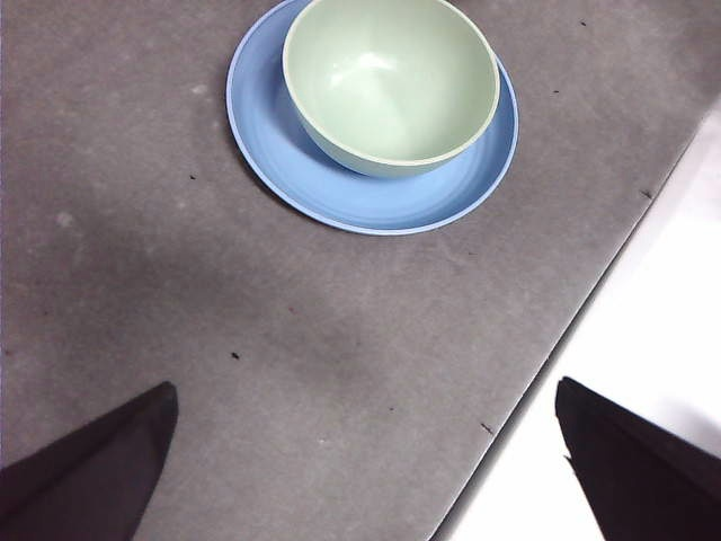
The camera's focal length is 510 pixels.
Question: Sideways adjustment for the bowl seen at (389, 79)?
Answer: 0.014 meters right

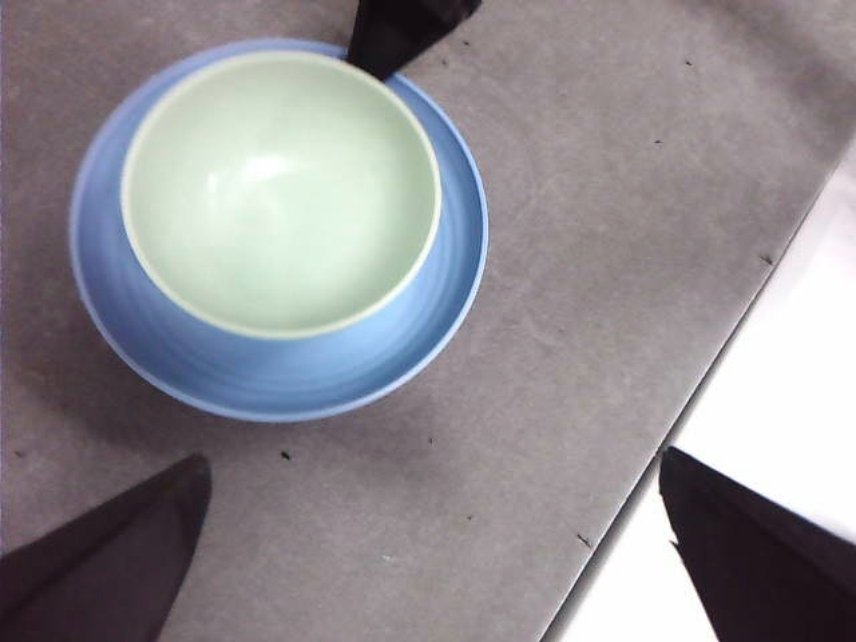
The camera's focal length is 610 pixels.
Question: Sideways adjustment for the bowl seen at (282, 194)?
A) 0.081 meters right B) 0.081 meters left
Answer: B) 0.081 meters left

